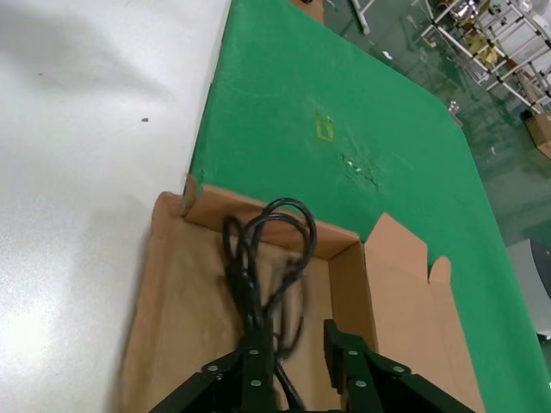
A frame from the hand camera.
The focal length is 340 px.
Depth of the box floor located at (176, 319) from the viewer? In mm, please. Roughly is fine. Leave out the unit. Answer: 269
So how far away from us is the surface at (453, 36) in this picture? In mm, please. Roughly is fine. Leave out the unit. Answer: 3768
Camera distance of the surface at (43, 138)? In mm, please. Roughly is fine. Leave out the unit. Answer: 288
